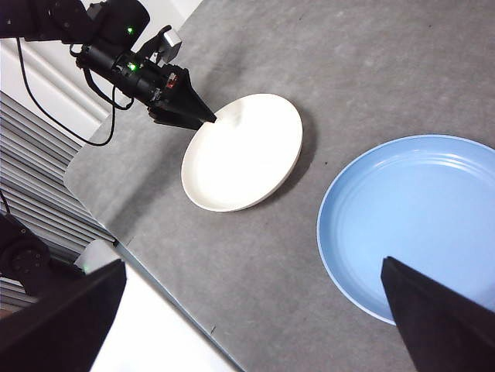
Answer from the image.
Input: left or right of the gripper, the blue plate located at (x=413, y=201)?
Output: right
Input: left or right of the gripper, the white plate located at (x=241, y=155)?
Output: left
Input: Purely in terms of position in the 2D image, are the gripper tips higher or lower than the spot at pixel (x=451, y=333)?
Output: higher
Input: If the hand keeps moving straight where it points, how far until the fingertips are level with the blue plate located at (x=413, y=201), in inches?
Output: 9 inches
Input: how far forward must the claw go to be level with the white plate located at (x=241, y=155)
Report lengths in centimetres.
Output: 40 centimetres
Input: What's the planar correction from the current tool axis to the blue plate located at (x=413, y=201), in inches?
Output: 7 inches right; 3 inches down
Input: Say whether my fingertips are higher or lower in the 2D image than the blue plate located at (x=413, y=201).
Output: lower
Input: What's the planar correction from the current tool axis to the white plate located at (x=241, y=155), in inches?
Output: 1 inch left, then 3 inches down
